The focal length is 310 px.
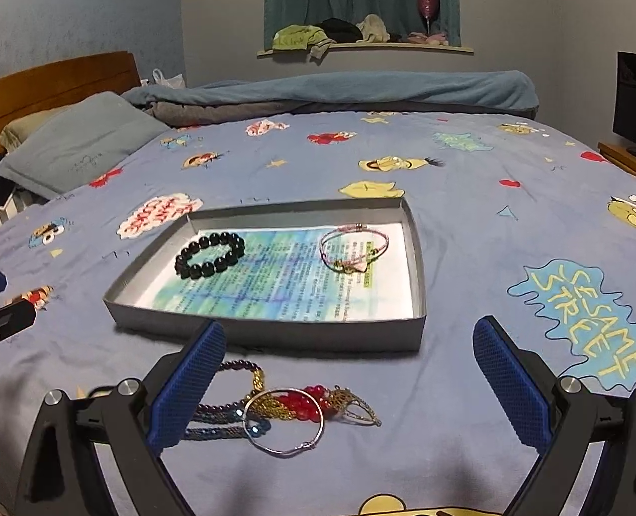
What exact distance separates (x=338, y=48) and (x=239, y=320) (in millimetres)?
2293

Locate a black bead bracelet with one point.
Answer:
(209,255)

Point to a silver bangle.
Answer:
(283, 422)

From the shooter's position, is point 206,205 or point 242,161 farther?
point 242,161

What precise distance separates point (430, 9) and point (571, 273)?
2.763m

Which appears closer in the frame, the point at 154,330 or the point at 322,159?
the point at 154,330

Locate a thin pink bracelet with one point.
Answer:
(353,249)

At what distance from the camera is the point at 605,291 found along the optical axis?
0.665 feet

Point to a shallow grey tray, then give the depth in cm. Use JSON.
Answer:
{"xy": [270, 335], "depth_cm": 21.8}

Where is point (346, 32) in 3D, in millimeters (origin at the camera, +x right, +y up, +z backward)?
(176, 1697, -1876)

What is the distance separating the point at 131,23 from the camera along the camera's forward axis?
128.8cm

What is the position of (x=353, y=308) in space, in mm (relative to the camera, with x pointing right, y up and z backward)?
(30, -43, -258)

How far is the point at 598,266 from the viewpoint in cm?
23.2

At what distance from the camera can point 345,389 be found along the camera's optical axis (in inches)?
7.40

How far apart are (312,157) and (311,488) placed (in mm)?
603

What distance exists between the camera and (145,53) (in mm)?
1514

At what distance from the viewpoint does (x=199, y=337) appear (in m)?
0.098

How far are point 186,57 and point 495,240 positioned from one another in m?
2.676

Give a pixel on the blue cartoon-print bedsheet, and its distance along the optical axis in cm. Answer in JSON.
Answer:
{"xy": [526, 219], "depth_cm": 32.9}

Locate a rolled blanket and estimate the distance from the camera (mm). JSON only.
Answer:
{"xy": [350, 91], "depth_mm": 1060}

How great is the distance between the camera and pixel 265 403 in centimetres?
18.5

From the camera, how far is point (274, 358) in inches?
8.76

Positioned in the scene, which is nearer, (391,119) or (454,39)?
(391,119)
